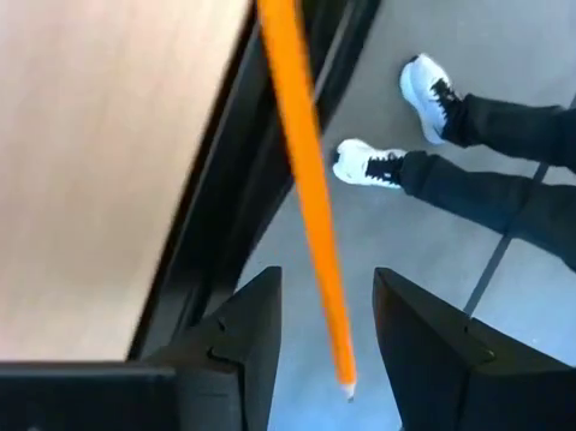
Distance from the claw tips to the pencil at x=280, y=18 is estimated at 69mm.
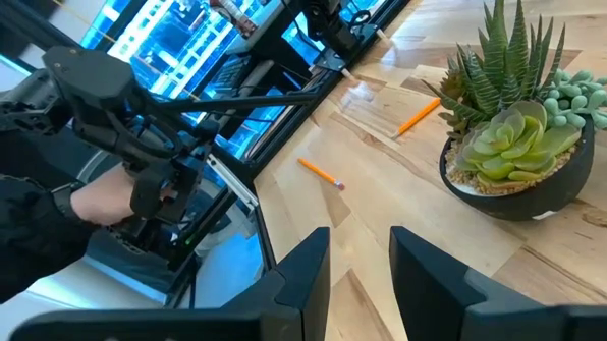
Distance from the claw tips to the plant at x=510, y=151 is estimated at 144mm.
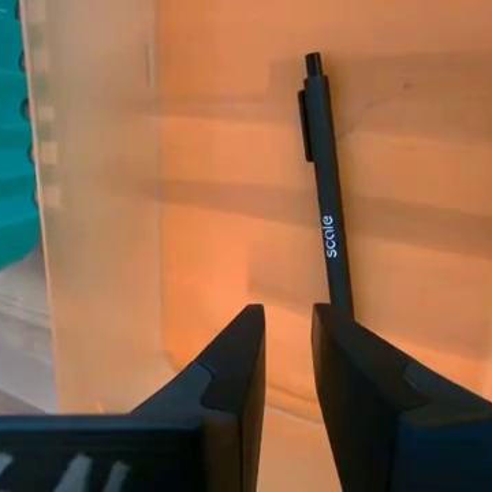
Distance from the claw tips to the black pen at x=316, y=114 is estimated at 104mm.
